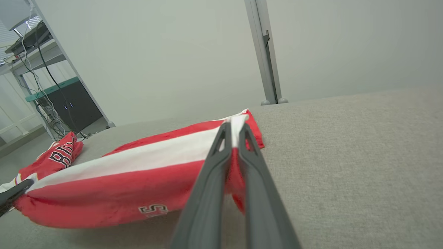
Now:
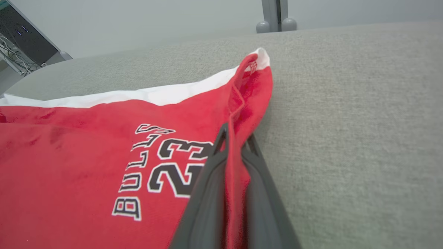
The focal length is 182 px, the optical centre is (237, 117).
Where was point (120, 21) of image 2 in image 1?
[165, 100]
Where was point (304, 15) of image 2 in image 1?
[292, 96]
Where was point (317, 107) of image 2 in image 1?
[291, 130]
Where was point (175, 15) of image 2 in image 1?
[205, 97]
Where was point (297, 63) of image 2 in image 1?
[283, 116]
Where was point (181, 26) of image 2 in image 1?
[208, 104]
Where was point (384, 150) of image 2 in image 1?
[317, 140]
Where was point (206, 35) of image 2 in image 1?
[225, 109]
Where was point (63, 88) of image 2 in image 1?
[145, 135]
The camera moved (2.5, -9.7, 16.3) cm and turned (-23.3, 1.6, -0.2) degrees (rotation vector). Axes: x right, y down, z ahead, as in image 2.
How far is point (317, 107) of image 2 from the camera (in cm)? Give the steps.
In image 1: (291, 130)
Lens distortion: small
Without the rotation = (291, 130) rotated by (23.3, -1.6, 0.2) degrees = (288, 54)
Shift in y = 54 − 107 = -53 px
Pixels from centre = 54 − 117 = -63 px
Depth = (focal length × move down − pixels from centre × move ahead) ÷ shift = (182 × (-9.7) − (-63) × 16.3) ÷ (-53) = (-1765.4 − (-1026.9)) ÷ (-53) = -738.5 ÷ (-53) = 13.9 cm
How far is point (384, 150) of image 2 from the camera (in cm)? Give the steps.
In image 1: (317, 140)
Lens distortion: small
Without the rotation = (317, 140) rotated by (23.3, -1.6, 0.2) degrees = (313, 65)
Shift in y = 65 − 150 = -85 px
Pixels from centre = 65 − 117 = -52 px
Depth = (focal length × move down − pixels from centre × move ahead) ÷ shift = (182 × (-9.7) − (-52) × 16.3) ÷ (-85) = (-1765.4 − (-847.6)) ÷ (-85) = -917.8 ÷ (-85) = 10.8 cm
